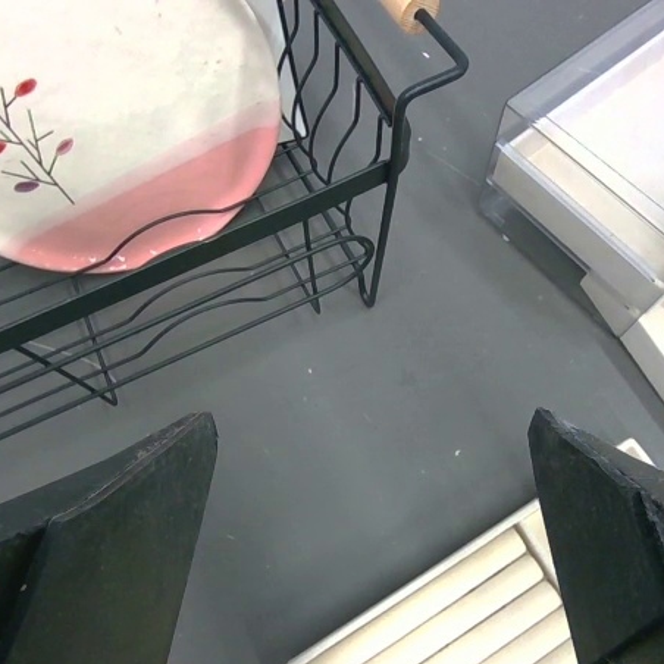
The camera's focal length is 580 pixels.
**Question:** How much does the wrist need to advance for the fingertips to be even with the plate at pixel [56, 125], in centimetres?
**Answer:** 21.5 cm

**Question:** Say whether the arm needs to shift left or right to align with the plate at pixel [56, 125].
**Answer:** left

